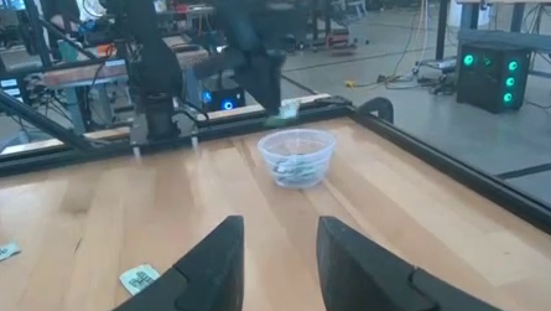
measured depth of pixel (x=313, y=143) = 600 mm
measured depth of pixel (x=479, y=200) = 491 mm
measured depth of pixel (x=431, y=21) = 4813 mm
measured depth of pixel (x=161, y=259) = 420 mm
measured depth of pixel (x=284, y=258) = 409 mm
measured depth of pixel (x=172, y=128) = 744 mm
